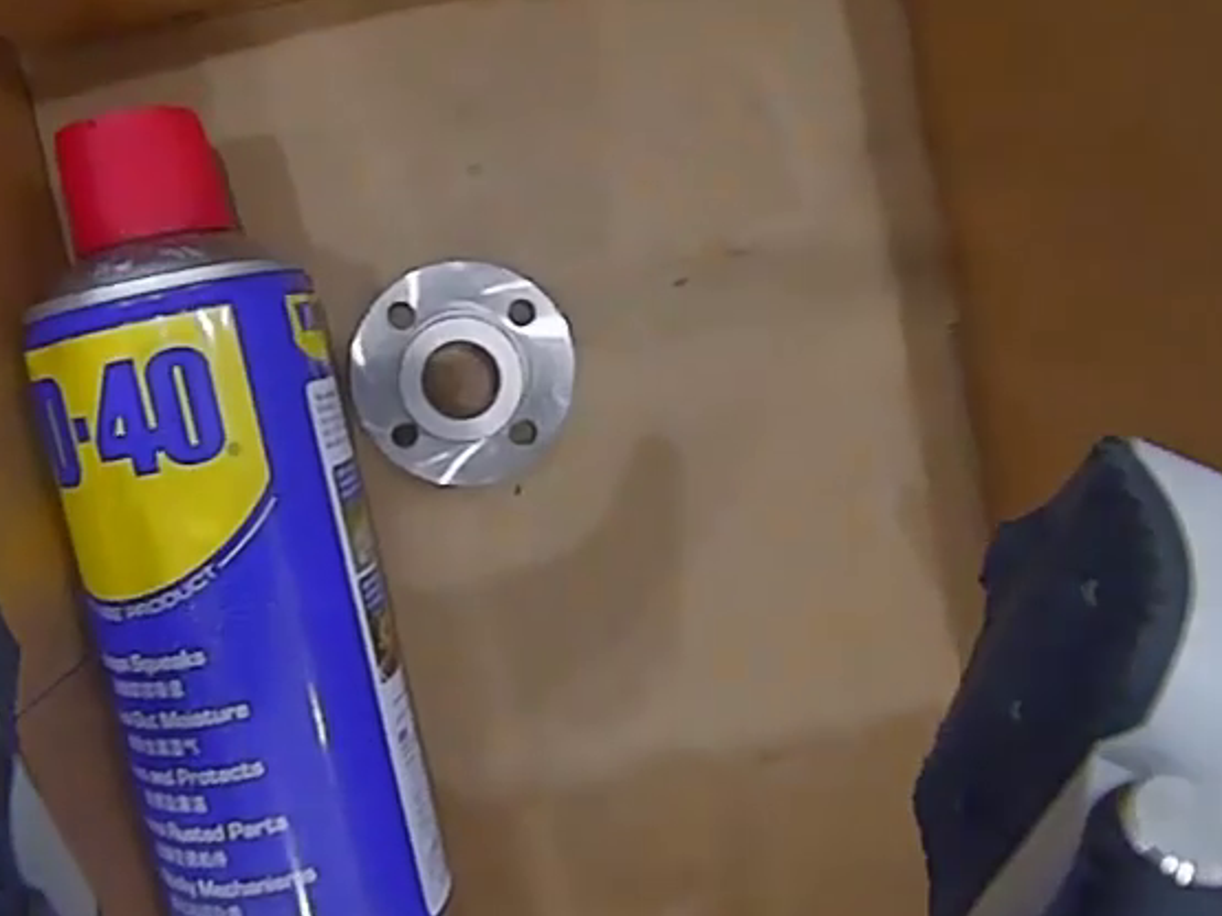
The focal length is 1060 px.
Q: If you scatter-plot the objects' pixel coordinates on matplotlib's default y-up axes without inverting them, which of the red cap at <146, 179> or the small round metal flange at <465, 373> is plotted lower?
A: The red cap.
Q: A scanner reads this picture one horizontal line at a time, beginning with the top line. Which of the red cap at <146, 179> or the small round metal flange at <465, 373> does it reach first?
A: The red cap.
Q: Suppose the image is mirrored so that its left and right trade places. Is the red cap at <146, 179> then on the left or right side?
A: Right.
Q: If the small round metal flange at <465, 373> and the red cap at <146, 179> exchange spots in this image, where does the red cap at <146, 179> sit relative to the small round metal flange at <465, 373>, right or left?
A: Right.
